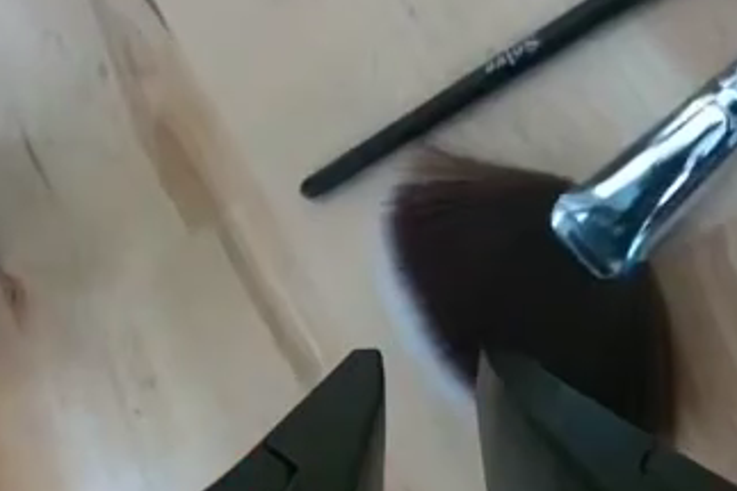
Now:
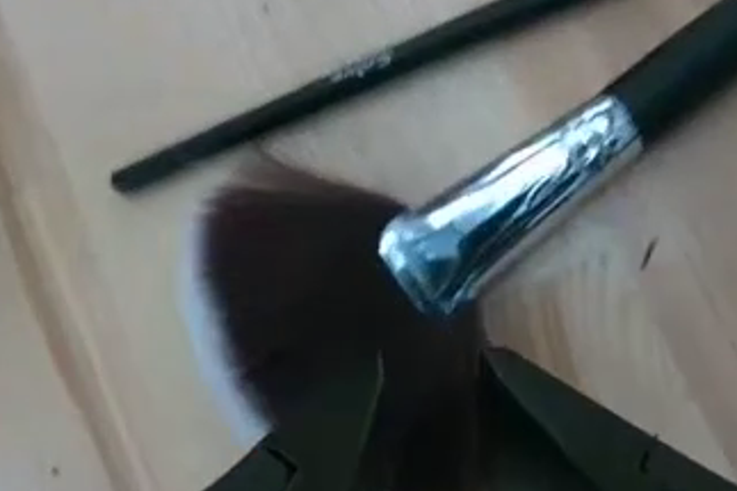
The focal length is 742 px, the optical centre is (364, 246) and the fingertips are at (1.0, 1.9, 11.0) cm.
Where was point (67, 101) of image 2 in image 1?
[252, 124]
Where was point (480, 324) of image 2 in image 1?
[655, 281]
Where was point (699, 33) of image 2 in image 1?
out of view
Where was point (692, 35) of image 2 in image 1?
out of view
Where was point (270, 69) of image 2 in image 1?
[425, 69]
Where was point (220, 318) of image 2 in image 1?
[420, 304]
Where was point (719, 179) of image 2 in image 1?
out of view
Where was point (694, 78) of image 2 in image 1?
out of view
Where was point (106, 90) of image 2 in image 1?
[283, 109]
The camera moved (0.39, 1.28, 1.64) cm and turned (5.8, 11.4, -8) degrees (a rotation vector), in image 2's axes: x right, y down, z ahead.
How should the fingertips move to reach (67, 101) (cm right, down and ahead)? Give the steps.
In image 1: (252, 124)
Lens distortion: small
Without the rotation = (252, 124) rotated by (-5.8, -11.4, 8) degrees = (111, 171)
Shift in y = 171 - 101 = 70 px
Pixels from centre = 171 - 246 = -75 px
Depth = (focal length * move down - pixels from centre * move ahead) / shift = (742 * 1.28 - (-75) * 1.64) / 70 = (949.76 - (-123)) / 70 = 1072.76 / 70 = 15.3 cm
Right of the camera = (x - centre x) * depth / focal length = (67 - 364) * 15.3 / 742 = -6.1 cm
Down from the camera = (y - centre y) * depth / focal length = (101 - 246) * 15.3 / 742 = -3.0 cm
Offset = (right, down, depth) - fingertips = (-6.1, -3.0, 15.3) - (1.0, 1.9, 11.0) = (-7.1, -4.9, 4.3) cm
Between the fingers? no
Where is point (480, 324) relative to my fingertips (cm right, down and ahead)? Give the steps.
In image 1: (655, 281)
Lens distortion: small
Without the rotation = (655, 281) rotated by (-5.8, -11.4, 8) degrees = (485, 382)
Shift in y = 382 - 324 = 58 px
Pixels from centre = 382 - 246 = 136 px
Depth = (focal length * move down - pixels from centre * move ahead) / shift = (742 * 1.28 - 136 * 1.64) / 58 = (949.76 - 223.04) / 58 = 726.72 / 58 = 12.5 cm
Right of the camera = (x - centre x) * depth / focal length = (480 - 364) * 12.5 / 742 = 2.0 cm
Down from the camera = (y - centre y) * depth / focal length = (324 - 246) * 12.5 / 742 = 1.3 cm
Offset = (right, down, depth) - fingertips = (2.0, 1.3, 12.5) - (1.0, 1.9, 11.0) = (1.0, -0.6, 1.5) cm
Between the fingers? no
